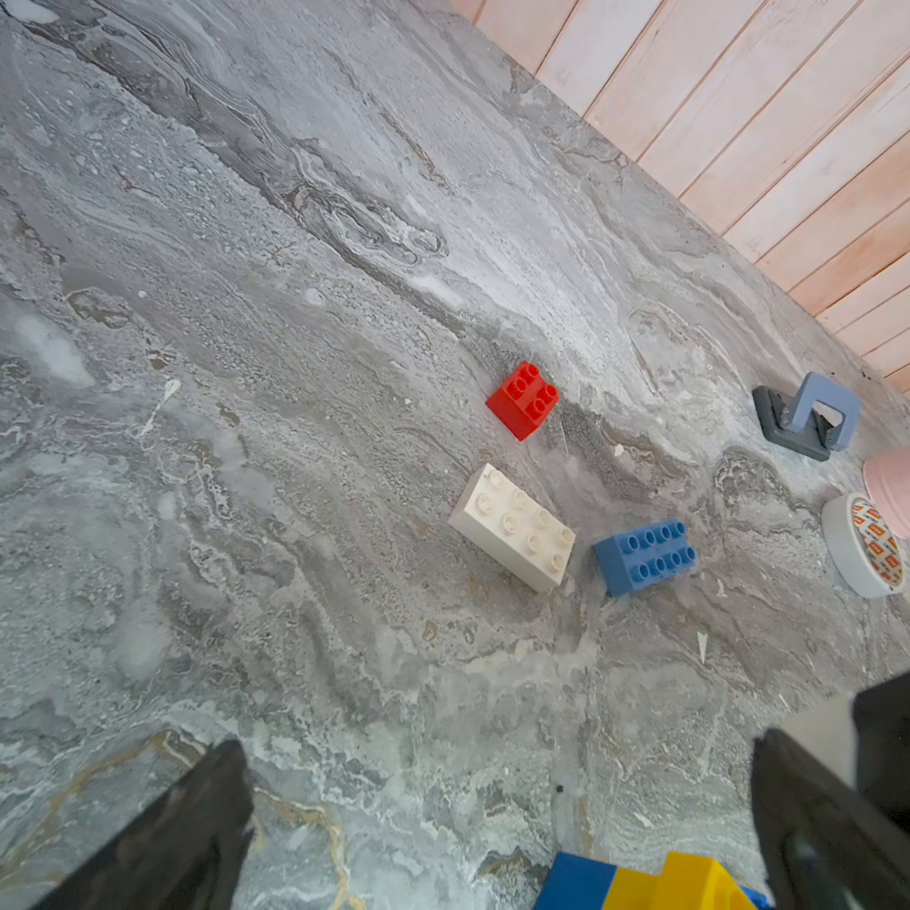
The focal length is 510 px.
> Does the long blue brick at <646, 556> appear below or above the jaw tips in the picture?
above
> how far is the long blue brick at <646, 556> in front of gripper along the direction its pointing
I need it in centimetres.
around 19 centimetres
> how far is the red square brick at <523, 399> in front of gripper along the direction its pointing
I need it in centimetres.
around 22 centimetres
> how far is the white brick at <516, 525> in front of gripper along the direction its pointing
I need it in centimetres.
around 16 centimetres
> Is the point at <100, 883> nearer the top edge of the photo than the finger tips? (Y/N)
N
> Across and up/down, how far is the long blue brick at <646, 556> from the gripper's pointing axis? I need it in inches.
right by 3 inches; down by 4 inches
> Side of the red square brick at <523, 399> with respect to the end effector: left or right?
right
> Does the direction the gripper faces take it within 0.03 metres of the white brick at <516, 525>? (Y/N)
N
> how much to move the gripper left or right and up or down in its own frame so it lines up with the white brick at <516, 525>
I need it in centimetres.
right by 1 centimetre; down by 6 centimetres
